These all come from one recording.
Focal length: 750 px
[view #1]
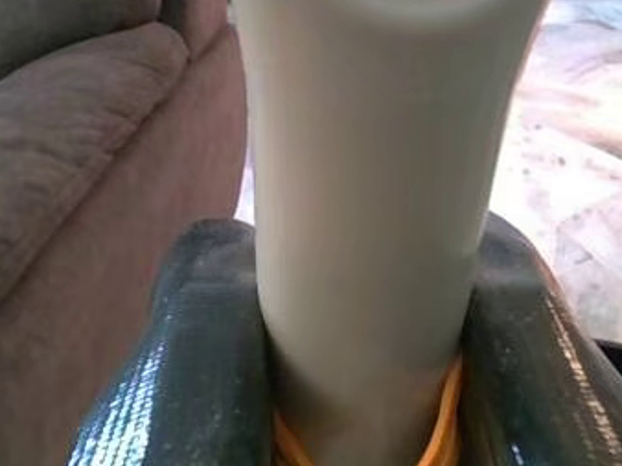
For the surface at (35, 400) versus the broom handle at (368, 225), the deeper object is the surface at (35, 400).
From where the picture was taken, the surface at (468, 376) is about 2.8 inches away.
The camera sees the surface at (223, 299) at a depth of 2.7 inches.
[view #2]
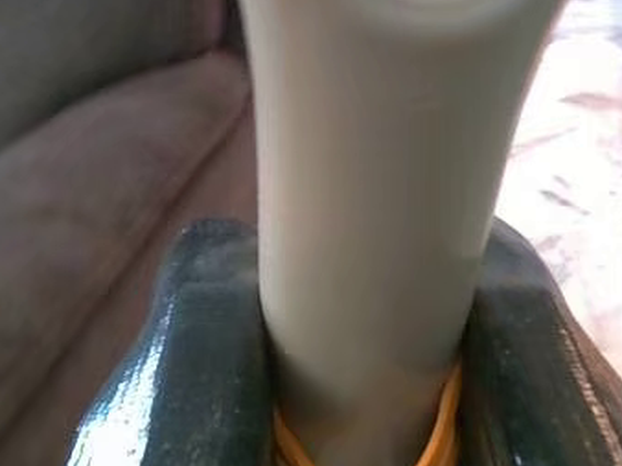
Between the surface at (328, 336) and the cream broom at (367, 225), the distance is 0.5 inches.
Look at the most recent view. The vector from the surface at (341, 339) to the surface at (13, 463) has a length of 22.4 inches.
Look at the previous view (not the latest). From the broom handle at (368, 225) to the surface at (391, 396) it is 0.7 inches.
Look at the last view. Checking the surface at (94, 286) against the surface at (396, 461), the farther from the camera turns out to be the surface at (94, 286).
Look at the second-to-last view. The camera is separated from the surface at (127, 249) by 35.7 inches.
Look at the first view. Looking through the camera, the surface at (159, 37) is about 40.2 inches away.
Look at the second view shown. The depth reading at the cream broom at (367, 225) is 2.4 inches.
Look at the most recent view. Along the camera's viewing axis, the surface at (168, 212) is 32.3 inches out.
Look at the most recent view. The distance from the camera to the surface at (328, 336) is 2.7 inches.
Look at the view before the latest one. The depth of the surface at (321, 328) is 2.6 inches.
